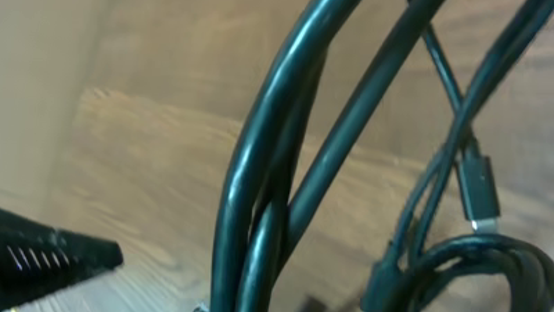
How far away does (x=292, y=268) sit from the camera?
36.7 centimetres

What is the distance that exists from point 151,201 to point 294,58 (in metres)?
0.499

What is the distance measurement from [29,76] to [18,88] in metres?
0.027

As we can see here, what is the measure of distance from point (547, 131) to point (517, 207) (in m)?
0.047

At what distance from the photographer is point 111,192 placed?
0.623 m

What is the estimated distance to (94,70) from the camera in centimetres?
78.6

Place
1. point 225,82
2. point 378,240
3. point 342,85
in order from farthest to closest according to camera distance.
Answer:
point 225,82 → point 342,85 → point 378,240

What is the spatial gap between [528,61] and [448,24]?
2.59 inches

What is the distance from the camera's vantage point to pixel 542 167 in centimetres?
26.5

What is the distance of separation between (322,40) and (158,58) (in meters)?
0.593

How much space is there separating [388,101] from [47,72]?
2.145 ft

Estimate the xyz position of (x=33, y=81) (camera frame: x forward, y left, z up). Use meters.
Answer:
(0.754, 0.423, 0.130)

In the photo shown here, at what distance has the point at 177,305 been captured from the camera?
456 mm

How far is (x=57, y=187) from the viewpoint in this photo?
2.529 feet

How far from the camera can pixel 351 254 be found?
1.097 feet

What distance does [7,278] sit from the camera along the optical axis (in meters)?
0.197

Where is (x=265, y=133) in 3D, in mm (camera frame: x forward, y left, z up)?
(77, 2, 4)

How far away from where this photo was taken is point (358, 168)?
351 mm

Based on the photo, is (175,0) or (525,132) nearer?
(525,132)

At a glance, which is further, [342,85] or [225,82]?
[225,82]

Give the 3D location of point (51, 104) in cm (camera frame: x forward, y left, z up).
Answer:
(78.2, 40.5, 9.2)

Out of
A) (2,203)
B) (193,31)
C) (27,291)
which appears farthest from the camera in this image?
(2,203)

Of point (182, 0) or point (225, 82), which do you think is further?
point (182, 0)
